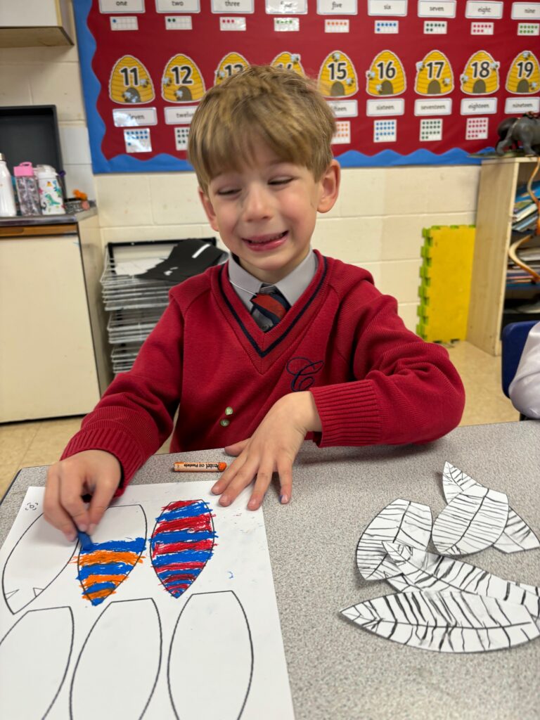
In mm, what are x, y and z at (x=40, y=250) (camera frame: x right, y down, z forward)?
(-773, -368, 1761)

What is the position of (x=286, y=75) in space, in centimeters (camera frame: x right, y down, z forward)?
(2, -41, 75)

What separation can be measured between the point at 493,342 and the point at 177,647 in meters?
2.38

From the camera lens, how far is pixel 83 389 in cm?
194

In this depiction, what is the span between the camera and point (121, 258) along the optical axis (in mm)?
2287

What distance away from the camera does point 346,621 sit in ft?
1.23

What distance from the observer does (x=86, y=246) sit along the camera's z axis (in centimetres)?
186

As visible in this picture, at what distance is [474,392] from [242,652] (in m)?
1.87

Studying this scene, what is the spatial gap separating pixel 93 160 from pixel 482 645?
2262 millimetres

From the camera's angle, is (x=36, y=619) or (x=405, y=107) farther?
(x=405, y=107)

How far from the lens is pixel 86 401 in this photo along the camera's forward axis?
196 centimetres

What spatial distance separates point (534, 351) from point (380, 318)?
254 millimetres

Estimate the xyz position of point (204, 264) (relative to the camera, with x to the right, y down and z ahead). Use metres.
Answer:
(-0.25, -0.37, 2.01)

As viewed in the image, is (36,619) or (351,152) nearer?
(36,619)

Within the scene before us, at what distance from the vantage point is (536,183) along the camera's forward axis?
2.37 metres

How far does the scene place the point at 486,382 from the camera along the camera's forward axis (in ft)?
6.99

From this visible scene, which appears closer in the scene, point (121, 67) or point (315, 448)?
point (315, 448)

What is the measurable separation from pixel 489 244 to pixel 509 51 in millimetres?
857

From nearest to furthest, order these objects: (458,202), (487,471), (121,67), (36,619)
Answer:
(36,619), (487,471), (121,67), (458,202)

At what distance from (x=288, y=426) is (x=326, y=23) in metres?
2.17

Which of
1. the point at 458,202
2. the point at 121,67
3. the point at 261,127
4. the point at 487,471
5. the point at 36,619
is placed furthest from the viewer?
the point at 458,202

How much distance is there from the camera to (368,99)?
7.54 feet

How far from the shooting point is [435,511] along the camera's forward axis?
1.63 feet
